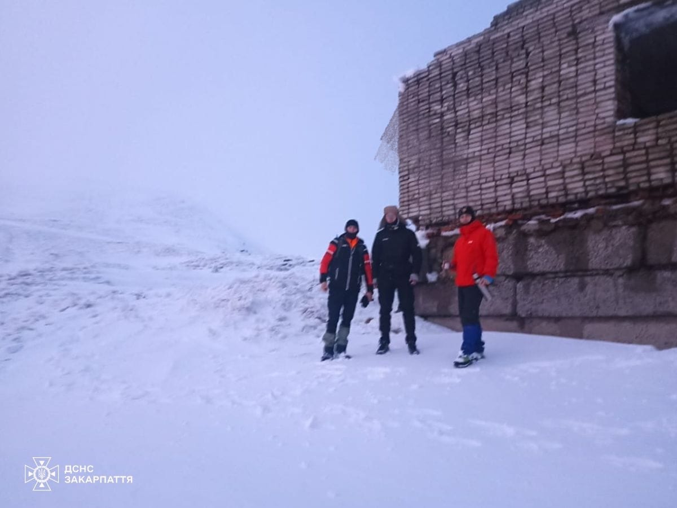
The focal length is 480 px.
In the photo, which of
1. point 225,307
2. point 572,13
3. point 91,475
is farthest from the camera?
point 225,307

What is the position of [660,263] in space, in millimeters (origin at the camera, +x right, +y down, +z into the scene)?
(3305, 101, 4965)

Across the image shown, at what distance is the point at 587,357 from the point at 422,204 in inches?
129

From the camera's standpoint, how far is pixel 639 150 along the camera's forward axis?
5.19 metres

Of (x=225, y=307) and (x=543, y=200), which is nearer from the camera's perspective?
(x=543, y=200)

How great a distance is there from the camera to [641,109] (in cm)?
628

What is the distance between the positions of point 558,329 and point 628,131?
2.34 metres

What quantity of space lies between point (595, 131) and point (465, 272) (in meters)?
2.27

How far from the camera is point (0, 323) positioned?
7.45 m

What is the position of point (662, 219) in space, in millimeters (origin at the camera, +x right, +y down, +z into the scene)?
(3342, -358, 4984)

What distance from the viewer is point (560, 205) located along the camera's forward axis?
5.82 m

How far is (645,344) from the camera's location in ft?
16.5

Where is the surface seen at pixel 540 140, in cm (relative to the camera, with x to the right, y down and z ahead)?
(252, -141, 603)

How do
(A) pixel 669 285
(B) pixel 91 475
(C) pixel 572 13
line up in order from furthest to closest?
(C) pixel 572 13 > (A) pixel 669 285 > (B) pixel 91 475

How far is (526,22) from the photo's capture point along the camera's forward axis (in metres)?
6.35

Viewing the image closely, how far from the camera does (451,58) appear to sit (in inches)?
282

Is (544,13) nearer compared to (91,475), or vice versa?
(91,475)

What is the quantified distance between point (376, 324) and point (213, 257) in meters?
10.8

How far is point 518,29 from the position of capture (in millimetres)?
6402

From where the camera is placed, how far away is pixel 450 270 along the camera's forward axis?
5625 millimetres

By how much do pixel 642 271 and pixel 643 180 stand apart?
37.9 inches

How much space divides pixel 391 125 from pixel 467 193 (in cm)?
230
